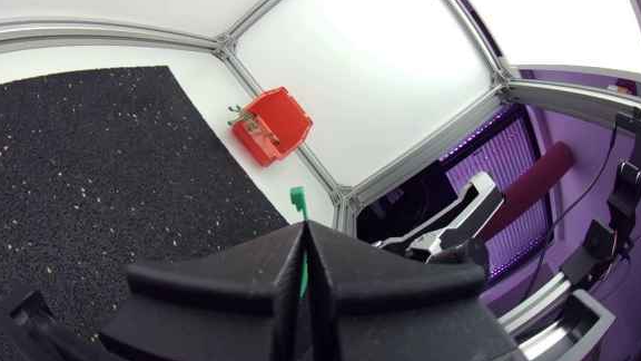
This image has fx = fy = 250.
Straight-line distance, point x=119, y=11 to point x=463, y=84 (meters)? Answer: 0.996m.
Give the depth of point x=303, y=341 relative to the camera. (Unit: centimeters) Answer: 35.6cm.
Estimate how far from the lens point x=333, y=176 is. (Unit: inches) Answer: 35.7in.
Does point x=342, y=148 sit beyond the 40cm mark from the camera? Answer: Yes.
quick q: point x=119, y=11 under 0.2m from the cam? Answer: No.
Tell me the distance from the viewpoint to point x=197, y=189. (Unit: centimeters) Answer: 35.8cm.
